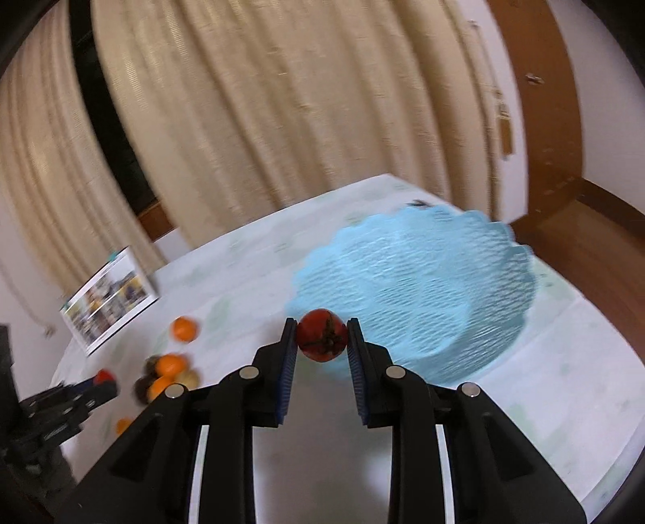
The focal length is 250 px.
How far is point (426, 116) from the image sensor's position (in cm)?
63.0

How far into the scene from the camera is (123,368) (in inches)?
12.14

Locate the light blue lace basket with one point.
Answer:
(427,290)

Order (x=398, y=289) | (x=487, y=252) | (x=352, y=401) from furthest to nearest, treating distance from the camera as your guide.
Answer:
(x=398, y=289) → (x=487, y=252) → (x=352, y=401)

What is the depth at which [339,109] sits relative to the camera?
26.36 inches

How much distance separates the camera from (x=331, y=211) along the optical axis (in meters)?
0.472

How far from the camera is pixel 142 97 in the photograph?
46.3 cm

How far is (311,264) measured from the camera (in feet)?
0.823

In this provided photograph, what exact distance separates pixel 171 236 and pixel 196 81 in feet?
1.814

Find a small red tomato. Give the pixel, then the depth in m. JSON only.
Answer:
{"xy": [321, 334], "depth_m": 0.110}

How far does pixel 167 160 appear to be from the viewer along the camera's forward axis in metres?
0.608

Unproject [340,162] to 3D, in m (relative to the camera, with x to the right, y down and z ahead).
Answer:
(0.061, -0.296, 0.674)

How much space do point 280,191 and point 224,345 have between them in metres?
0.498

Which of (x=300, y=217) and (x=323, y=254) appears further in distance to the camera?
(x=300, y=217)

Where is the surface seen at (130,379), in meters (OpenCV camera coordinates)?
(-0.307, 0.186, 0.280)

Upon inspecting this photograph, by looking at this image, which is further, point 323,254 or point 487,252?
point 323,254

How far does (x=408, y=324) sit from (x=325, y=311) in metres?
0.128

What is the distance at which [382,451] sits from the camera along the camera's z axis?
13.4 cm

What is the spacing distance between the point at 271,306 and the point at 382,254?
15.4 cm
